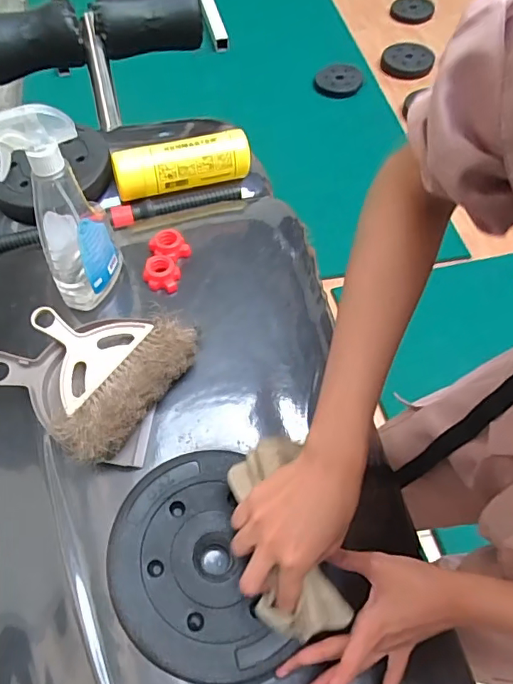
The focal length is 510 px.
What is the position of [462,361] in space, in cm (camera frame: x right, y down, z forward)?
(27.2, 3.0, 73.6)

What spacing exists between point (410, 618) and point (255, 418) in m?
0.22

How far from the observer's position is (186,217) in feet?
2.34

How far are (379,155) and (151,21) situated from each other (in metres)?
1.16

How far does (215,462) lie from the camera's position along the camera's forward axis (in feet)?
1.56

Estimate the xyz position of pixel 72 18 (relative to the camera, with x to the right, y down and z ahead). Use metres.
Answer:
(-0.398, -0.680, 1.072)

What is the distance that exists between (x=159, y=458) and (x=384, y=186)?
324mm

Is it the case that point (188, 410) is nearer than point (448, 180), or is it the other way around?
point (448, 180)

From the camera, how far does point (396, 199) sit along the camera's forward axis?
1.256 feet

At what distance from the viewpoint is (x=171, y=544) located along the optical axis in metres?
0.44

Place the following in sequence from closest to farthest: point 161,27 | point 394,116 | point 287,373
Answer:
point 287,373
point 161,27
point 394,116

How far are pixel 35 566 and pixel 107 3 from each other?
110.1 cm

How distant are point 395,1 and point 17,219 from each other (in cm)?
191.6

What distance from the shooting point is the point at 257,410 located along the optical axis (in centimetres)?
53.8

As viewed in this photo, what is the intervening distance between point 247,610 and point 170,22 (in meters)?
1.15

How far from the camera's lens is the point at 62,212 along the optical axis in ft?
1.77

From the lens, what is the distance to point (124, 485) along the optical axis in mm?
489

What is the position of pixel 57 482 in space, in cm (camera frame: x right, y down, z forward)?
(-20.4, 14.4, 48.7)

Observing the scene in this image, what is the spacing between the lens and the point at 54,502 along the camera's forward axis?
1.574 feet

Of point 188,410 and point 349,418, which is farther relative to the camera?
point 188,410

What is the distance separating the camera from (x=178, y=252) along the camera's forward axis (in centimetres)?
62.2

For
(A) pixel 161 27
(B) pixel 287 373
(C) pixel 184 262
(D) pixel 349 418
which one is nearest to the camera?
(D) pixel 349 418

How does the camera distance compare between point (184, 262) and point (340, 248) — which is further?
point (340, 248)
